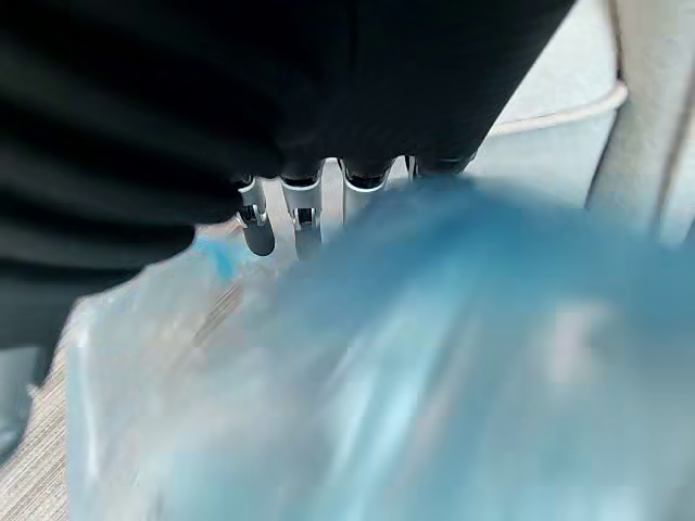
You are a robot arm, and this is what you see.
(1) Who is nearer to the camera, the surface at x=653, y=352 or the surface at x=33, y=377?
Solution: Of the surface at x=653, y=352 and the surface at x=33, y=377, the camera is closer to the surface at x=653, y=352.
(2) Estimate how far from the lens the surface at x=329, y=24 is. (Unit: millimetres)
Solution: The distance between the lens and the surface at x=329, y=24 is 40 millimetres.
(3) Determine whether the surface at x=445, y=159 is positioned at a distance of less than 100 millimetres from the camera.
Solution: Yes
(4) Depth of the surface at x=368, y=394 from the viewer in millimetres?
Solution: The depth at the surface at x=368, y=394 is 113 millimetres.
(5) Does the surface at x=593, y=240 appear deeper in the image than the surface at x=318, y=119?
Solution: Yes
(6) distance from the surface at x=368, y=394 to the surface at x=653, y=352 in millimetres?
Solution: The distance from the surface at x=368, y=394 to the surface at x=653, y=352 is 86 millimetres.
